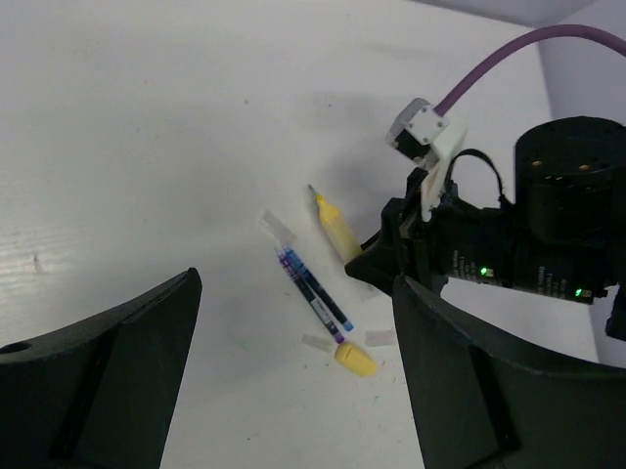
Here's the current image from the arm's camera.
Between pixel (97, 366) and pixel (303, 394), which is further from where the shot was taken?
(A) pixel (303, 394)
(B) pixel (97, 366)
=> A
Between pixel (343, 313) and pixel (422, 152), which is further from where the shot was taken?
(A) pixel (422, 152)
(B) pixel (343, 313)
=> B
Between pixel (508, 63) and pixel (335, 310), which is further from where the shot was taken?
(A) pixel (508, 63)
(B) pixel (335, 310)
=> A
How far away from the viewer does pixel (355, 214) sit?
(A) 86.9cm
(B) 61.4cm
(C) 43.4cm
=> C
